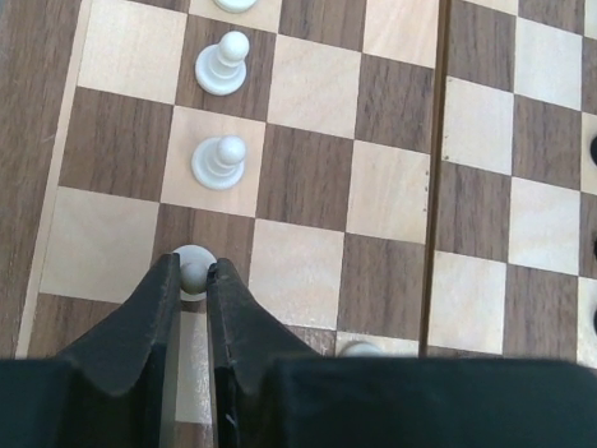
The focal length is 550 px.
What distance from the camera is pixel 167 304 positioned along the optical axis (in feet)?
0.370

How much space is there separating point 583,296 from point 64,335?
175 mm

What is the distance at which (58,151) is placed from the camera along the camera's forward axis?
0.491ft

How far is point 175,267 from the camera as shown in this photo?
5.39 inches

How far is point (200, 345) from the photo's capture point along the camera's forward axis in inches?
6.25

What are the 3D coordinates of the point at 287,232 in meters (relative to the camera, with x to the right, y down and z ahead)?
(-0.004, 0.003, 0.172)

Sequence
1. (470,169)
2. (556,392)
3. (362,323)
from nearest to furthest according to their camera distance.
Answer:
(556,392) → (362,323) → (470,169)

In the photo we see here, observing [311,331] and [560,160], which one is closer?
[311,331]

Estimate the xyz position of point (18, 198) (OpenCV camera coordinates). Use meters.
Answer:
(-0.078, -0.007, 0.144)

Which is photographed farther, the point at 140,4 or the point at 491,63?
the point at 491,63

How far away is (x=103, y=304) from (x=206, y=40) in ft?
0.285

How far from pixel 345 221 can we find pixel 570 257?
0.087m

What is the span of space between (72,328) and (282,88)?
9.7 cm

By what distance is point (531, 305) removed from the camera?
203mm

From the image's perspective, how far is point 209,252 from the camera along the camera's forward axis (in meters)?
0.161

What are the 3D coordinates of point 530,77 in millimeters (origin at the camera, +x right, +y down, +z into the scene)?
(83, -54, 215)

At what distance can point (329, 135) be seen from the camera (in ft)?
0.595

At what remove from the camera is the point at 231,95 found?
17.1cm

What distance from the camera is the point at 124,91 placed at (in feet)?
0.520

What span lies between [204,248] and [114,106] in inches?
1.98

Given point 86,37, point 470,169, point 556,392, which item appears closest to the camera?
point 556,392

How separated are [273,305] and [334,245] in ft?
0.090

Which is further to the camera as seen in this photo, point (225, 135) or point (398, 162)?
point (398, 162)
